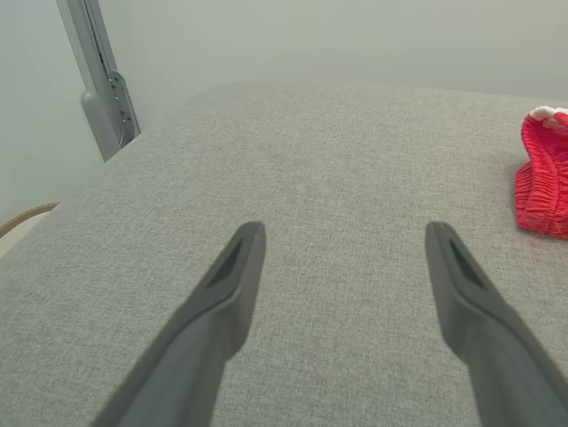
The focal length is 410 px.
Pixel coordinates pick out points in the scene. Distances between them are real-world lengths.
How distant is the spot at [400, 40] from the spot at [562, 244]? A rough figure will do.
approximately 59 centimetres
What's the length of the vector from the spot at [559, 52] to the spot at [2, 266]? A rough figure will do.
approximately 83 centimetres
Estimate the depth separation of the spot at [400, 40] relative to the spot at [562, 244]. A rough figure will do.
approximately 48 centimetres
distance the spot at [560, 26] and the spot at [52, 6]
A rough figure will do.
approximately 86 centimetres
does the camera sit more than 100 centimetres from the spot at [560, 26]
nope
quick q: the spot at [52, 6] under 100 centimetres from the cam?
yep
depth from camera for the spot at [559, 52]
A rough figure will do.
approximately 65 centimetres
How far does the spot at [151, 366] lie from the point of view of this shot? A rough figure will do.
approximately 7 centimetres
